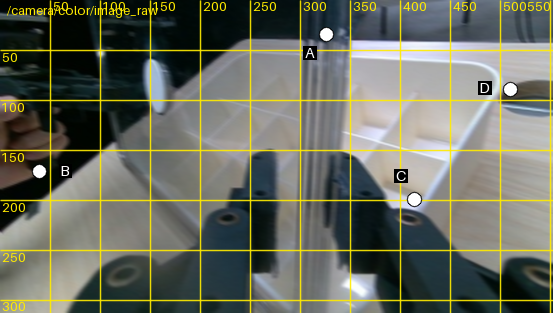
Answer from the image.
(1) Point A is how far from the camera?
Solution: 6.5 centimetres
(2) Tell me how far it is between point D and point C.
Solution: 15.3 centimetres
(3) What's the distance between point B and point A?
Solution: 38.1 centimetres
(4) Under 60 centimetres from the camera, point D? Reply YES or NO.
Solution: YES
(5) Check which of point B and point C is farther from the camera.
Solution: point B
